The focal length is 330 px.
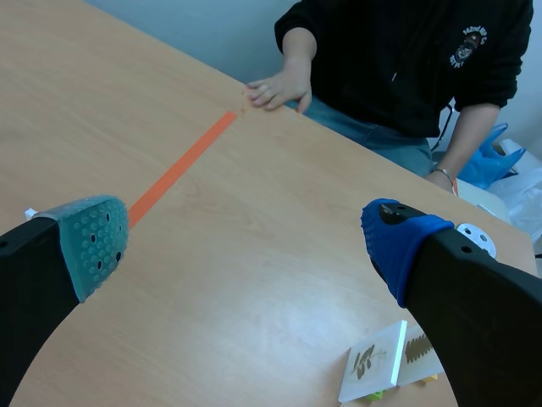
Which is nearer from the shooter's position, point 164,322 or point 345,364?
point 164,322

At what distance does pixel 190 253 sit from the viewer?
15.52 inches

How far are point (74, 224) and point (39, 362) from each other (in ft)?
0.93

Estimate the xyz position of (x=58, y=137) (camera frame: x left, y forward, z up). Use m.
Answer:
(0.291, 0.437, 0.085)

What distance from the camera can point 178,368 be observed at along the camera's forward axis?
1.046 ft

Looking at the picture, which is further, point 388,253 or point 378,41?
point 378,41

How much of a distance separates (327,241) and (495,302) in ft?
1.32

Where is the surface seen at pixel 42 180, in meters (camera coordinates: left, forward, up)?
(0.281, 0.394, 0.026)

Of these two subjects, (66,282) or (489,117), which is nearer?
(66,282)

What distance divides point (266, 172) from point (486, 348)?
45.2 cm

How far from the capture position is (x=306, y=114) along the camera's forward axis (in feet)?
2.84

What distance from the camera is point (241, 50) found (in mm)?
1030

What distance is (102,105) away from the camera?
494 millimetres

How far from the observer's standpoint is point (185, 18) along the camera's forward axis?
966 mm

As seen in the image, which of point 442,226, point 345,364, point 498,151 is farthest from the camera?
point 498,151

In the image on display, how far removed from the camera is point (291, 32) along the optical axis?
0.72 meters

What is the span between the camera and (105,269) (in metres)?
0.11

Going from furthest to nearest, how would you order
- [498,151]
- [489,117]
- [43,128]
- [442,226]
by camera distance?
[498,151] > [489,117] > [43,128] > [442,226]

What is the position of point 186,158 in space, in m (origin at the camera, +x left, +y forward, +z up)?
(0.129, 0.479, 0.062)

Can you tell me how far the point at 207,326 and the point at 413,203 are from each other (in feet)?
1.31

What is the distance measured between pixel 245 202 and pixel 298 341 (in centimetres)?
19.4

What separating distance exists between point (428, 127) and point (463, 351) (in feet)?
3.02

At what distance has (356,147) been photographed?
0.62 m
